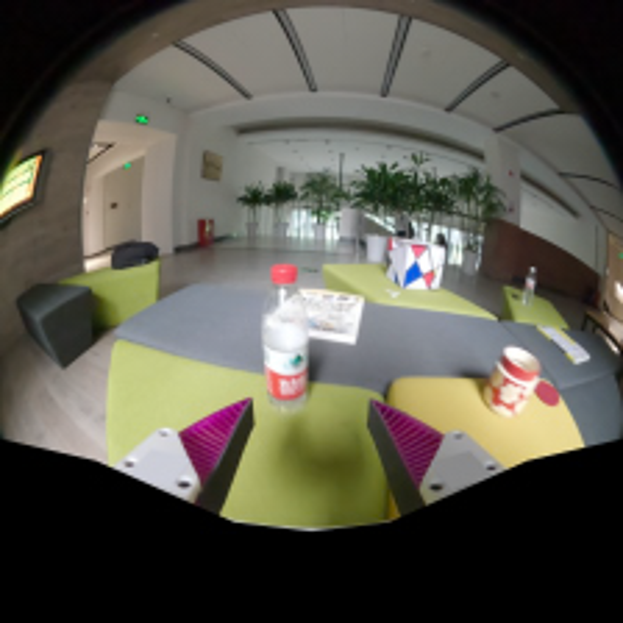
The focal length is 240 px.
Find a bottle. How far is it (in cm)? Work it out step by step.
Position in the image: (285, 324)
Endpoints: (262, 339), (307, 339)
Apparent span = 307 - 262 = 45 px
Real span ≈ 6.0 cm
Depth = focal length × real span / apparent span = 240 × 6.0 / 45 = 32.0 cm
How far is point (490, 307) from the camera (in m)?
2.172
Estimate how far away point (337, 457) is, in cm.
28.4
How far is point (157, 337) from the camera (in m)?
0.543
